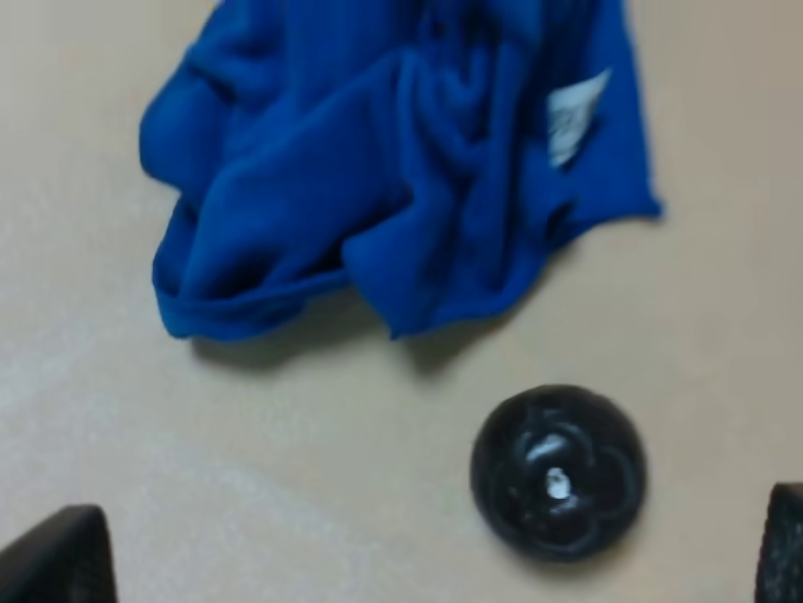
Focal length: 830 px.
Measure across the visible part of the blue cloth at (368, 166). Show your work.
Real size ~ 16.8 cm
Opposite edges: (148, 172), (646, 159)
Apparent size = sqrt((646 - 148)**2 + (172 - 159)**2) = 498 px
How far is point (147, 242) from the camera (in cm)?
31.0
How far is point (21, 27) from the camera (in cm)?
31.3
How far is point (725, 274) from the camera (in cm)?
29.0
